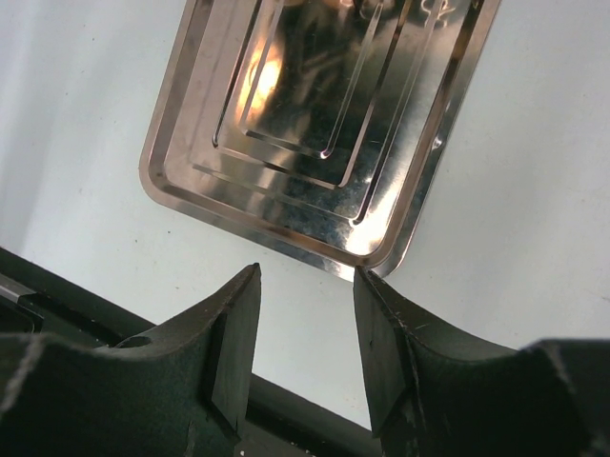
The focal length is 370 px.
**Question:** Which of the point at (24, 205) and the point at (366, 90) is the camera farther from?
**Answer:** the point at (24, 205)

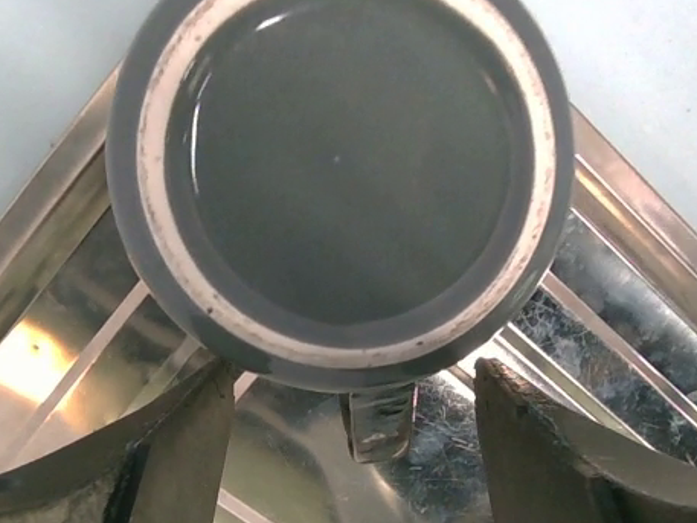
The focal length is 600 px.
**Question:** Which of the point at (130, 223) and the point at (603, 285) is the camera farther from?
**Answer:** the point at (603, 285)

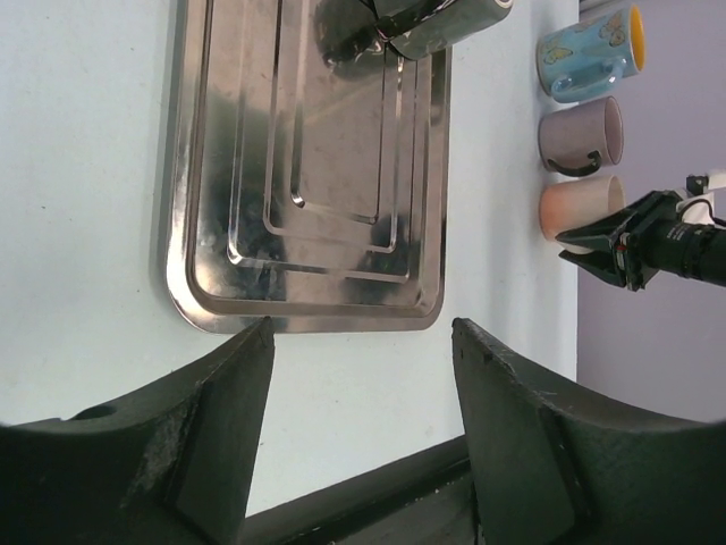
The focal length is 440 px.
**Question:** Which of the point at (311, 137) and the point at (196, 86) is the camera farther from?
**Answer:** the point at (311, 137)

